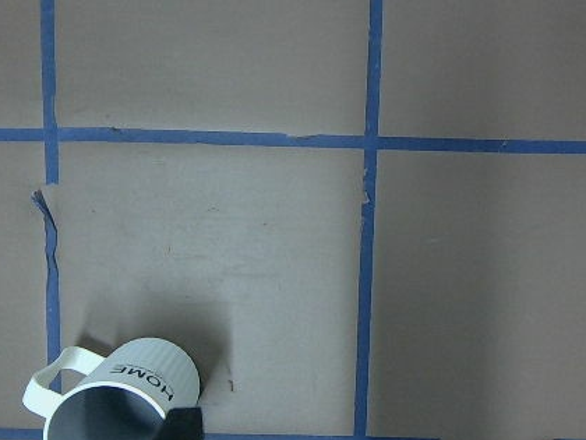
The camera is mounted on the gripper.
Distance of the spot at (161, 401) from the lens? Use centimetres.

I'd estimate 44.4 cm.

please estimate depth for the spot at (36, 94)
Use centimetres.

Somewhere near 49.6 cm.

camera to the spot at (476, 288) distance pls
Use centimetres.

The depth is 49.8 cm.

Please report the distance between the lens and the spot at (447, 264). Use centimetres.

Close to 49.6 cm.

